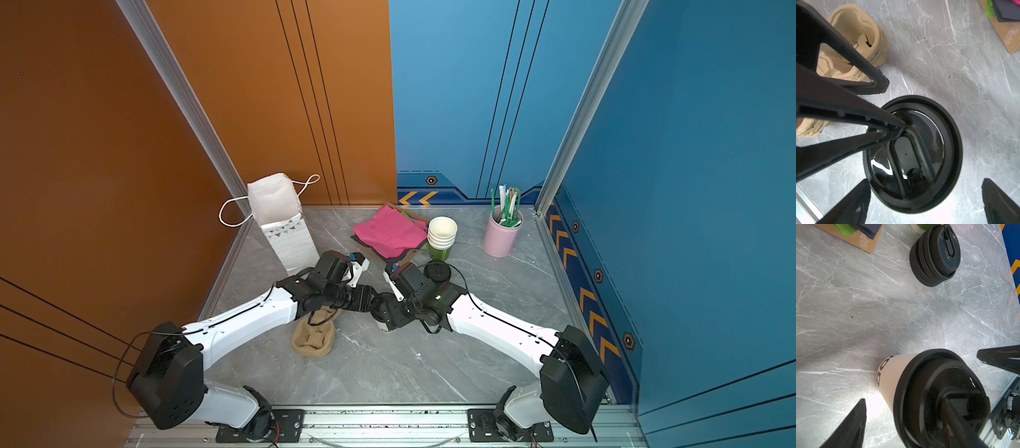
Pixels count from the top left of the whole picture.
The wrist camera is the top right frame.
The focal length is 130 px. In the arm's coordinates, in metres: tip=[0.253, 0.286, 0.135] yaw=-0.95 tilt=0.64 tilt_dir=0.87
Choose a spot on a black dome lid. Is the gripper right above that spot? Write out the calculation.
Black dome lid: pixel (913, 153)
Spot straight below the gripper: (924, 185)
Error right in the picture ≈ -0.007 m
Error up in the picture ≈ 0.021 m
Picture right, in the arm's axes = (cos(yaw), sin(yaw)) = (cos(-0.95), sin(-0.95)) = (0.582, -0.813)
Picture up, in the arm's axes = (-sin(yaw), cos(yaw)) = (0.813, 0.582)
Move = error right · picture right + error up · picture up = -0.007 · (0.582, -0.813) + 0.021 · (0.813, 0.582) = (0.013, 0.018) m
New position = tip + move = (0.253, 0.286) + (0.013, 0.018) = (0.266, 0.304) m
Distance to move = √(0.013² + 0.018²) = 0.022 m
Lined up (within 0.02 m)? 0.022 ≥ 0.02, so no
